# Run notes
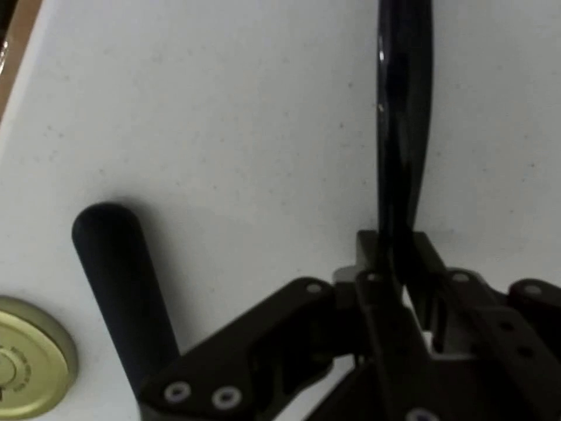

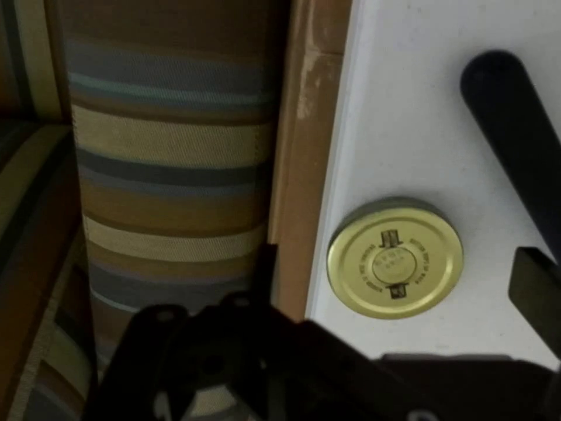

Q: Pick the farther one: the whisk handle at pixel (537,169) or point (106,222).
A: It would be point (106,222).
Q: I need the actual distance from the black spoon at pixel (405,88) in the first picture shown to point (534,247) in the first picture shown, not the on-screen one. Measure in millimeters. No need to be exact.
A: That's roughly 97 mm.
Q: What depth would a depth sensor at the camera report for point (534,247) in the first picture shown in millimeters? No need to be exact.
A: Roughly 179 mm from the viewpoint.
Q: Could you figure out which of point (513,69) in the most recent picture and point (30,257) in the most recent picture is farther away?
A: It would be point (30,257) in the most recent picture.
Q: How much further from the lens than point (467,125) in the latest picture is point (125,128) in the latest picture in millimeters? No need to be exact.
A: Point (125,128) in the latest picture is farther by 66 mm.
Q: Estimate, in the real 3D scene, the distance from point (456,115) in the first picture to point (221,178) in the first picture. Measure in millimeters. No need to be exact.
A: Around 93 mm, point to point.
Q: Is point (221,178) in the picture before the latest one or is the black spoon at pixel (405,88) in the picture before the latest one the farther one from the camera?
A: Point (221,178) in the picture before the latest one lies farther out.
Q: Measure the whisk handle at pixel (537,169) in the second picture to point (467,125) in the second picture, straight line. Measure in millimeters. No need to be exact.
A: Close to 34 mm.
